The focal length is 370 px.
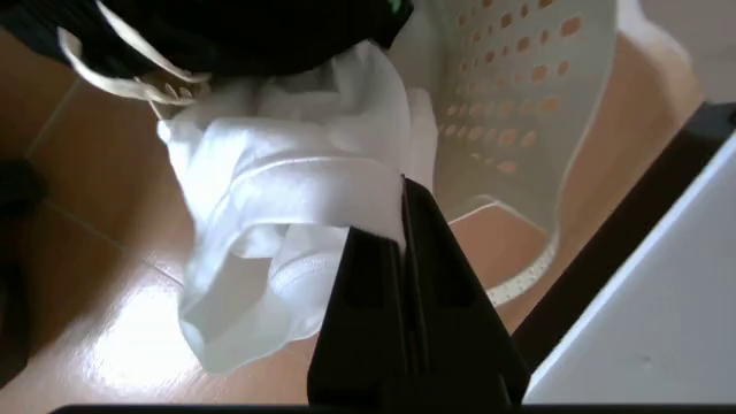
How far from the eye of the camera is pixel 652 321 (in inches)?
20.05

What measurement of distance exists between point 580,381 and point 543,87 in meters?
0.438

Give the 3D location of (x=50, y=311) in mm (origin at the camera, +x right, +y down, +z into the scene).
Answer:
(-493, 164, 579)

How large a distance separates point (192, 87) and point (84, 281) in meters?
0.489

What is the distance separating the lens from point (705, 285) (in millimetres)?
483

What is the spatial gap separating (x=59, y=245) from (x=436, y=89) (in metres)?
0.621

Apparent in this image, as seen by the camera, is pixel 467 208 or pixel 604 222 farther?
pixel 604 222

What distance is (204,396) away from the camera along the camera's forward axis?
2.070 ft

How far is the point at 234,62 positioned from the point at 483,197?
0.734 ft

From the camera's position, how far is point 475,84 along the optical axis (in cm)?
46.8

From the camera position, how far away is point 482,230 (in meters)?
0.651

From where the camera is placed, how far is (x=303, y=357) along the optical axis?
648mm

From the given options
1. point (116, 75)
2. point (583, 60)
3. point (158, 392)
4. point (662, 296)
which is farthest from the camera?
point (158, 392)

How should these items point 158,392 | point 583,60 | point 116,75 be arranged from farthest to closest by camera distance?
point 158,392, point 583,60, point 116,75

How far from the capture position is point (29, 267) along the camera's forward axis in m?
0.566

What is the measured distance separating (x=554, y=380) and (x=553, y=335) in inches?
3.03

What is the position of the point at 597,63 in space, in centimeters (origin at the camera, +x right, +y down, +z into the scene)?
(18.7, -11.5, 29.8)

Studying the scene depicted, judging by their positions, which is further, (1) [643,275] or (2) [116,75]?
(1) [643,275]

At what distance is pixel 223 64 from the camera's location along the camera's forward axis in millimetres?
270

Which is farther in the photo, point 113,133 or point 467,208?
point 113,133

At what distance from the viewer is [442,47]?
1.798ft

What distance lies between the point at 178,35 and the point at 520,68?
322 millimetres

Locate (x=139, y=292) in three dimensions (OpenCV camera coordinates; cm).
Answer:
(-36.0, 13.8, 59.4)
